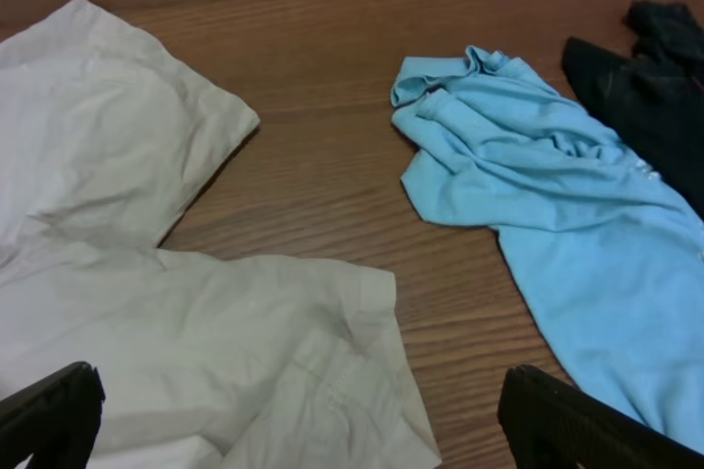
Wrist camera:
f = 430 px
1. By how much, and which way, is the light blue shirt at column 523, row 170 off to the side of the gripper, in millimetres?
184 mm to the right
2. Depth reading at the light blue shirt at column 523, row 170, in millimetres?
about 357 mm
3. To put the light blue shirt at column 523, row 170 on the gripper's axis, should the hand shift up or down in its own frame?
down
